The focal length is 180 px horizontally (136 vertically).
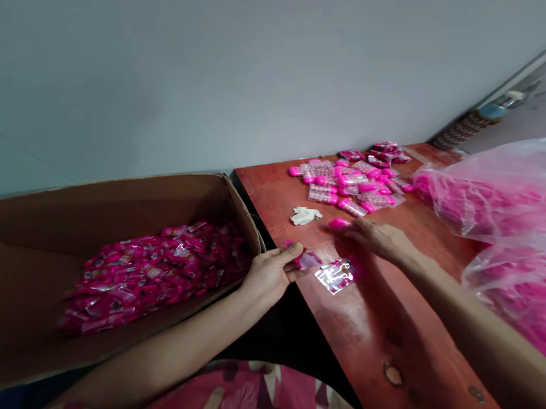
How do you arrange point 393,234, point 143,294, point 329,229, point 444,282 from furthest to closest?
point 143,294 > point 329,229 > point 393,234 > point 444,282

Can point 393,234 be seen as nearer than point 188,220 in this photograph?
Yes

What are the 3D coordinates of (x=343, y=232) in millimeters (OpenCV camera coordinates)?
(147, 78, 369)

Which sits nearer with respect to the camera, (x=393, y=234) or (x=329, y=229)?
(x=393, y=234)

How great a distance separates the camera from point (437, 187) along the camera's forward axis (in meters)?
0.420

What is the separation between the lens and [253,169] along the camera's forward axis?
485 mm

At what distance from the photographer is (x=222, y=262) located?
0.643 m

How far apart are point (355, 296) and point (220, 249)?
43.8 cm

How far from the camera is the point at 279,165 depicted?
506 millimetres

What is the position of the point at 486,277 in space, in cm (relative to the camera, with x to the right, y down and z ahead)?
(41.4, 18.7, 33.1)

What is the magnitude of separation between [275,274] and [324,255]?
0.134 m

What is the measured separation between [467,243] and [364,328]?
1.204 ft

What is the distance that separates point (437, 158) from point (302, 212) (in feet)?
2.089

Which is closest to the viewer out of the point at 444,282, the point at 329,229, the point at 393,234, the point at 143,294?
the point at 444,282

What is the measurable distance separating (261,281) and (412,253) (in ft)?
0.756

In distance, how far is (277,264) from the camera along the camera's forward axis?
0.257 metres

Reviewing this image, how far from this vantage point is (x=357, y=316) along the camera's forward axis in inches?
11.21

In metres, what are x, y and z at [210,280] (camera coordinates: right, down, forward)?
(-0.211, 0.342, 0.606)

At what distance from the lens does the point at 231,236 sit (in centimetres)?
64.5

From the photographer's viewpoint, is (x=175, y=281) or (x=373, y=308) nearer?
(x=373, y=308)

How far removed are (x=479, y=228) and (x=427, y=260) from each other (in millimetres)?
275

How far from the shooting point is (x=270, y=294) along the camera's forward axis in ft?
0.776

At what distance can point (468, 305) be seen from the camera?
0.683 ft
